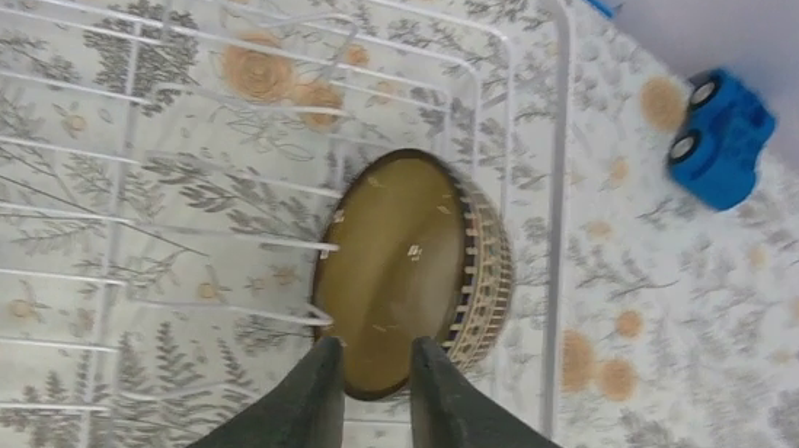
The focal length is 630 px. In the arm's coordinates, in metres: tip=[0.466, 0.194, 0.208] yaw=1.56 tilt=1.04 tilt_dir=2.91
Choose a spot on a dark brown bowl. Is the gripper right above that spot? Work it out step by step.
Dark brown bowl: pixel (411, 266)
Going straight down, the gripper lands at: (248, 351)
Gap right in the image ≈ 0.061 m
Gap up in the image ≈ 0.039 m
Image right, in the arm's axes = (cos(yaw), sin(yaw)) = (cos(1.56), sin(1.56)) = (0.011, 1.000)
Image up, in the arm's axes = (-sin(yaw), cos(yaw)) = (-1.000, 0.011)
Move = gap right · image right + gap up · image up = 0.061 · (0.011, 1.000) + 0.039 · (-1.000, 0.011) = (-0.038, 0.061) m
New position = tip + move = (0.466, 0.194) + (-0.038, 0.061) = (0.428, 0.255) m
Length of the move = √((-0.038)² + 0.061²) = 0.072 m
Lined up (within 0.02 m)? 0.072 ≥ 0.02, so no
